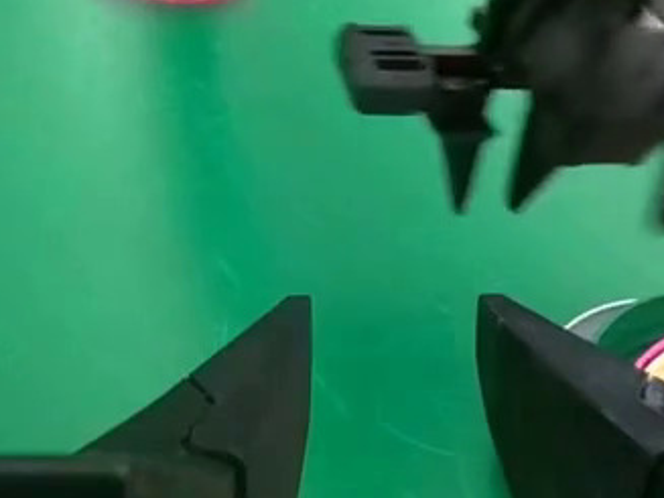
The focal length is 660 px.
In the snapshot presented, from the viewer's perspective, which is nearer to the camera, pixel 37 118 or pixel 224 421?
pixel 224 421

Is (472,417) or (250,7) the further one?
(250,7)

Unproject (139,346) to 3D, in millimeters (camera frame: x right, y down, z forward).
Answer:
(-97, 49, 335)

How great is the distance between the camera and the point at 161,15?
0.516 m

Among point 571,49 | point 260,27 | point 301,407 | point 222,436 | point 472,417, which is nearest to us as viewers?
point 222,436

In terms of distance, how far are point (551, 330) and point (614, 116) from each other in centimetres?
18.6

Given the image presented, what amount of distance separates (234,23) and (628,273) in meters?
0.356

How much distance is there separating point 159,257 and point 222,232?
41 mm

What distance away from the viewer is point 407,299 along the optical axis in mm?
395

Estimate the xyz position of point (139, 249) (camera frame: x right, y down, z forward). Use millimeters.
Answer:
(-108, 0, 371)

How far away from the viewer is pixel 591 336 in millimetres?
379

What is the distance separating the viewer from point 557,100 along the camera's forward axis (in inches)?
10.54

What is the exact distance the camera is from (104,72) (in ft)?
1.502

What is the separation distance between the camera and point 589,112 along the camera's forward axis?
25.1 cm

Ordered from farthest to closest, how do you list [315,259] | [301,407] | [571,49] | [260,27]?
[260,27] → [315,259] → [571,49] → [301,407]

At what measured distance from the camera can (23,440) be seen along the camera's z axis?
294mm

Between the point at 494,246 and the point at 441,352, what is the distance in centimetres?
9.8

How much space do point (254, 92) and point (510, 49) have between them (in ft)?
0.809

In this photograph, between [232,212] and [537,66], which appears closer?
[537,66]

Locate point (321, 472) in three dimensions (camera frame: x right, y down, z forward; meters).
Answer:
(-0.005, 0.104, 0.317)

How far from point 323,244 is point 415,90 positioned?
0.148 m

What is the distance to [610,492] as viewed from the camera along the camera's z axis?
0.067 meters

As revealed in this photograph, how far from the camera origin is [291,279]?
38.4cm
